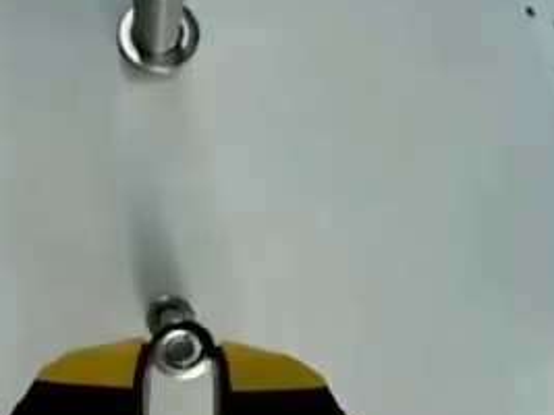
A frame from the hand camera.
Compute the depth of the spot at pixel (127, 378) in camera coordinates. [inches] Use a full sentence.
Along the camera's viewing axis, the spot at pixel (127, 378) is 3.3 inches out.
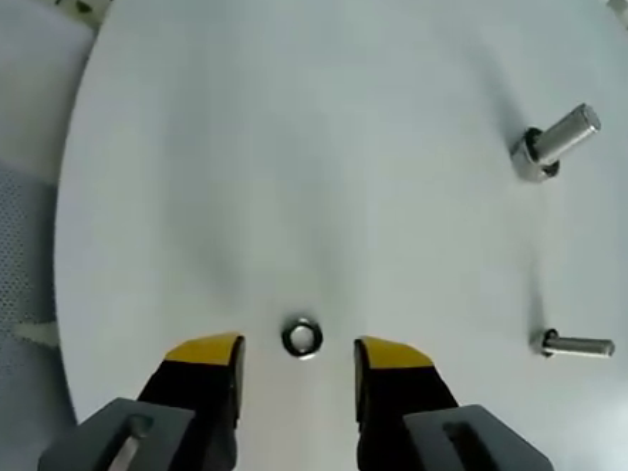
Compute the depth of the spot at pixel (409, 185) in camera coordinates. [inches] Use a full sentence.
Along the camera's viewing axis, the spot at pixel (409, 185) is 6.0 inches out.
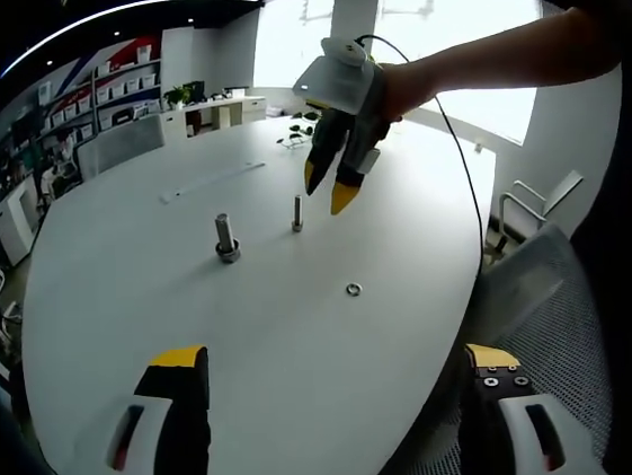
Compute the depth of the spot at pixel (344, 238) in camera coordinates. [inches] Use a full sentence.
Along the camera's viewing axis, the spot at pixel (344, 238) is 14.9 inches out.
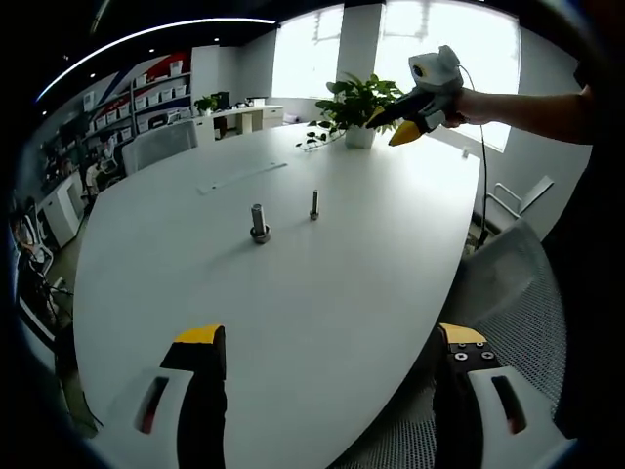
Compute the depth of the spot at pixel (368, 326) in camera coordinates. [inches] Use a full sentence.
Along the camera's viewing axis, the spot at pixel (368, 326) is 9.6 inches out.
